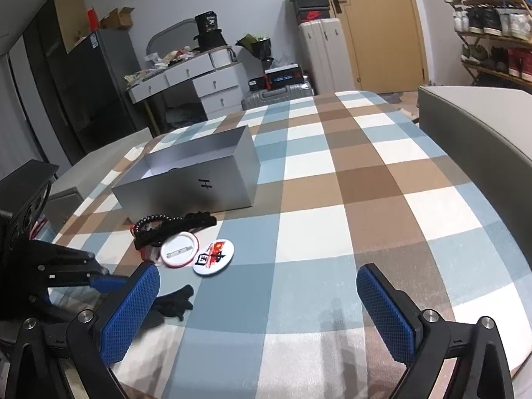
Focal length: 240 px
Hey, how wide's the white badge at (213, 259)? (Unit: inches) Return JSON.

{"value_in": 1.6}

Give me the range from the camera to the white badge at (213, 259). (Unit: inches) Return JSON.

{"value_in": 7.8}

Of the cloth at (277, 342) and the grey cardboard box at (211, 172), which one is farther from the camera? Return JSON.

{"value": "grey cardboard box"}

